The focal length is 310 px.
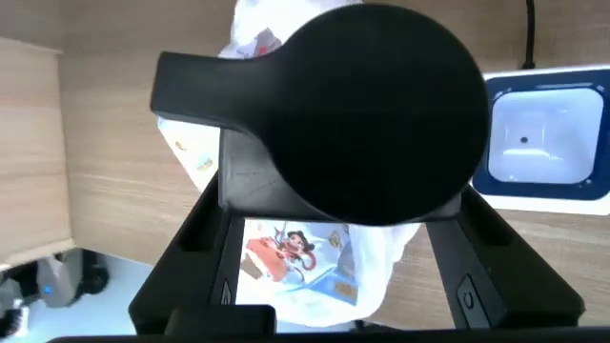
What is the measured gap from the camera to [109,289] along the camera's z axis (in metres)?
1.49

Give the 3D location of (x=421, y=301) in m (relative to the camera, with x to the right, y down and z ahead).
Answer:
(0.121, 0.135, 0.315)

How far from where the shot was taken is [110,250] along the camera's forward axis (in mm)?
494

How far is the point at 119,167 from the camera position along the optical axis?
0.47 meters

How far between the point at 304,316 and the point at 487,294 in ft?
0.72

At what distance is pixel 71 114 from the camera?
19.73 inches

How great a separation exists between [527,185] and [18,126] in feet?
2.10

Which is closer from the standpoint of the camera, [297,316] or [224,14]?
[297,316]

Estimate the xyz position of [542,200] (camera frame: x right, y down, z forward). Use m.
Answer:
(0.173, 0.022, 0.221)

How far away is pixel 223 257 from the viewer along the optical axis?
80 mm

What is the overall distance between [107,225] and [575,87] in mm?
592

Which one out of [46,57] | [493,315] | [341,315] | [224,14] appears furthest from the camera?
[46,57]

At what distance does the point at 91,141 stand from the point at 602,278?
648mm

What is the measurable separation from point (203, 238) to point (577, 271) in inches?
12.72

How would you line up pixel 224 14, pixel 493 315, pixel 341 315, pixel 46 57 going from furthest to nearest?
1. pixel 46 57
2. pixel 224 14
3. pixel 341 315
4. pixel 493 315

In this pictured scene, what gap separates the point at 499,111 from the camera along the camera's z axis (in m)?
0.22

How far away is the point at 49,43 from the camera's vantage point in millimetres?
476

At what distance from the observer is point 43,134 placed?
49.0 centimetres

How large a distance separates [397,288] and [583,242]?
16.5 cm

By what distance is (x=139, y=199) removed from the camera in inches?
17.93

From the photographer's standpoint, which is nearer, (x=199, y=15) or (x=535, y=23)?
(x=535, y=23)

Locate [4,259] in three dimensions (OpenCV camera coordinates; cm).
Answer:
(-45.2, 13.5, 46.2)

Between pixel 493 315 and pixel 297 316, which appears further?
pixel 297 316
